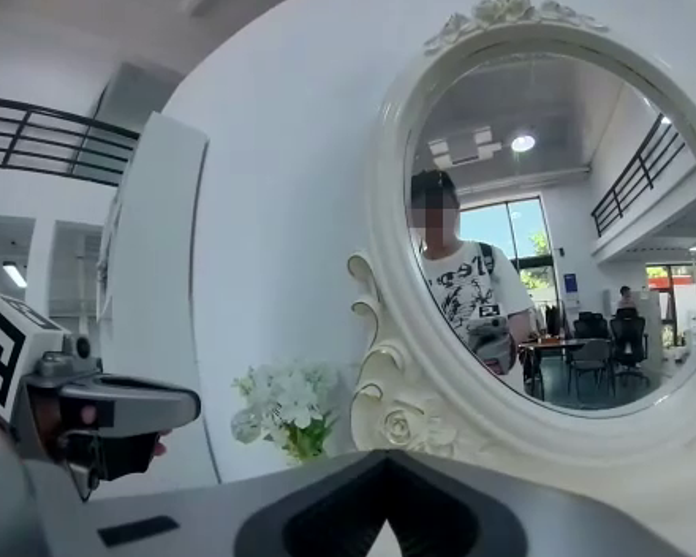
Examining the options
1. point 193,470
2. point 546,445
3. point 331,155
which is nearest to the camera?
point 546,445

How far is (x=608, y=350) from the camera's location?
0.166 meters

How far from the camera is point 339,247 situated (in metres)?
0.390

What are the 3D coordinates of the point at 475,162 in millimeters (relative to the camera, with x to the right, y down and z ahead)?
(166, -166, 294)

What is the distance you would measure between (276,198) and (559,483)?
2.110ft

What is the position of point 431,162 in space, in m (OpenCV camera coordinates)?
(0.110, -0.167, 0.318)

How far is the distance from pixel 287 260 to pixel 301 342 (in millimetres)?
153

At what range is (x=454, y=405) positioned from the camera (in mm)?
223

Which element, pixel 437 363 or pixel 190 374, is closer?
pixel 437 363

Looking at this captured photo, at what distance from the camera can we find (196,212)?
0.784m

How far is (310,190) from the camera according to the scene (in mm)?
434

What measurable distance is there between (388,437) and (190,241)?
85.2 cm

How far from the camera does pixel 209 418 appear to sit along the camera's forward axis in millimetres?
639

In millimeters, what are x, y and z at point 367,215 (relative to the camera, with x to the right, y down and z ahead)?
(25, -84, 321)

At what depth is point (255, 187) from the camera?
555 mm

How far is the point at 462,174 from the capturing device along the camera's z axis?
29.8 cm

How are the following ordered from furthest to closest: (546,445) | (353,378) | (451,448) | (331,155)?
(331,155), (353,378), (451,448), (546,445)

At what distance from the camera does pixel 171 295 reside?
27.08 inches

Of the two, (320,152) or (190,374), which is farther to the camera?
(190,374)

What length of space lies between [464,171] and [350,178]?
176 mm

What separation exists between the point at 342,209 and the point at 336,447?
0.381m

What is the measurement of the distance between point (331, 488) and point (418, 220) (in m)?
0.300
